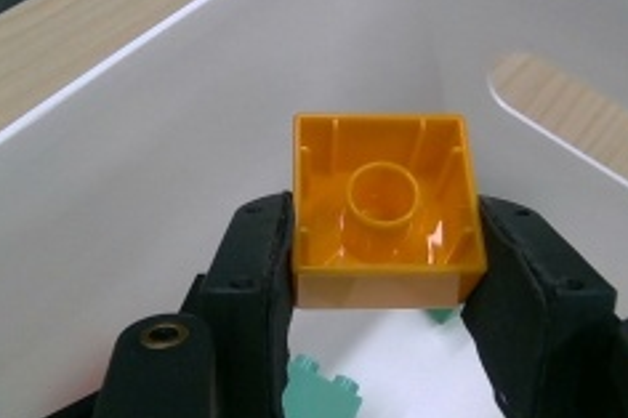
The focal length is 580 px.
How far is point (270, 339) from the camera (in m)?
0.07
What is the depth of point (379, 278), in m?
0.09
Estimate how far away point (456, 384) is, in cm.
23.7
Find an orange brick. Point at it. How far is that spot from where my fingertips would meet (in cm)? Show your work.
Where the fingertips would meet: at (384, 254), depth ≈ 11.4 cm
Orange brick: at (384, 209), depth ≈ 10.5 cm
Ahead = object depth − fingertip depth = 10.5 − 11.4 = -0.9 cm
Right of the fingertips ≈ -0.1 cm
Down from the fingertips ≈ -0.9 cm
Total distance = √(ahead² + right² + down²) = √((-0.9)² + (-0.1)² + (-0.9)²) = 1.3 cm
